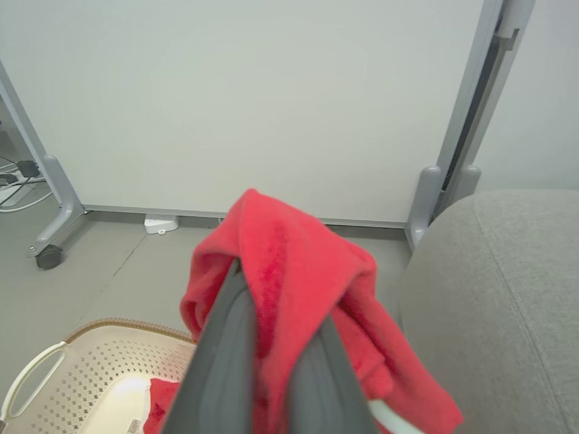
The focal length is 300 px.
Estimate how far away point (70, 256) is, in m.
0.808
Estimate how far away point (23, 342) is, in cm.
60.2
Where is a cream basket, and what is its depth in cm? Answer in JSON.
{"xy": [88, 361], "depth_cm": 47.1}
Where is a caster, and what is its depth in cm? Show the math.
Position in the image: (47, 258)
Endpoints: (39, 267), (61, 248)
Span in pixels = √((61 - 39)² + (267 - 248)²) = 29 px
True span ≈ 7.1 cm
Distance = focal length · true span / span in pixels = 300 · 7.1 / 29 = 73.4 cm
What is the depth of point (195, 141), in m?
0.681
